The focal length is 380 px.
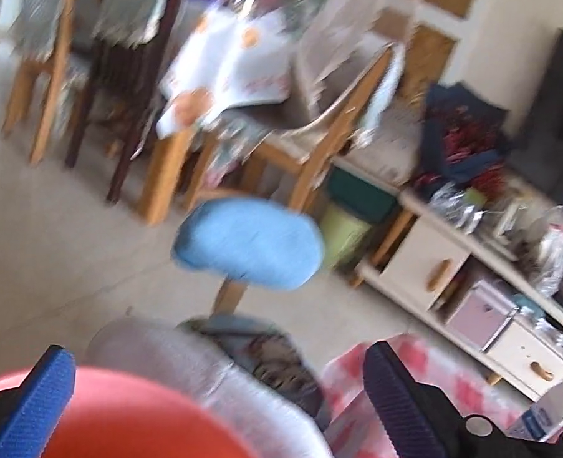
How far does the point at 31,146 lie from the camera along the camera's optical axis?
1425 millimetres

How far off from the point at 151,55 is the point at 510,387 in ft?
6.208

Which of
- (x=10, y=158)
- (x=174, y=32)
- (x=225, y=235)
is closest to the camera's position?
(x=225, y=235)

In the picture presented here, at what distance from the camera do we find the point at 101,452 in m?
0.212

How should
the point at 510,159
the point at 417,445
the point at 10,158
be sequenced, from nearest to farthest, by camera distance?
the point at 417,445 < the point at 10,158 < the point at 510,159

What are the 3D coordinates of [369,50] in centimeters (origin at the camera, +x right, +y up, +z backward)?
(31.8, 60.5, -119.7)

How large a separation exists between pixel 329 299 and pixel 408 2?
1.252 meters

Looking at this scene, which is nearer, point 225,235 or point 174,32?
point 225,235

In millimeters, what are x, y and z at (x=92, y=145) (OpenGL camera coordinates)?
(-895, 412, -1657)

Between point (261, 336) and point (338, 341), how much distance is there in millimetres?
633

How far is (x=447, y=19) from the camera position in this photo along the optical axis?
1.407 meters

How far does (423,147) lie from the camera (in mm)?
1430

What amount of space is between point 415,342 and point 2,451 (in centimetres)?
53.5

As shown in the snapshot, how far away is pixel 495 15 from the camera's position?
1317 mm

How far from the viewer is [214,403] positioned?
0.926 feet

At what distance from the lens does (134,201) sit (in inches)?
55.03

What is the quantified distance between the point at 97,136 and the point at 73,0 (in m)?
0.811

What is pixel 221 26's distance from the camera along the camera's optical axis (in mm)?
1040

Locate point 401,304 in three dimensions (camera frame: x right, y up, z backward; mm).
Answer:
(538, -327, -1627)

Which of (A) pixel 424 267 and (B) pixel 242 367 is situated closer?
(B) pixel 242 367

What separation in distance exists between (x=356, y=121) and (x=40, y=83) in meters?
1.540

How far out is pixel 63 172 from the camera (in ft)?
4.474
